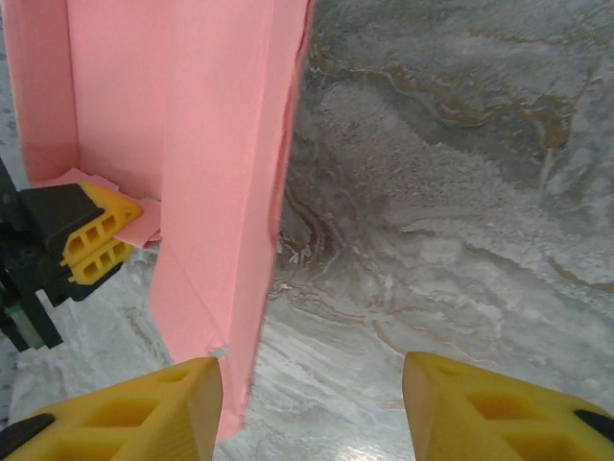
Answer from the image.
- front-most of the spot at (202, 85), the spot at (311, 153): spot at (202, 85)
- the spot at (294, 239) depth (mm): 286
- the spot at (358, 427) depth value (mm): 233
- measured depth of the spot at (485, 92) (mm): 216
- depth excess of the spot at (91, 280) over the spot at (519, 119) (mm): 35
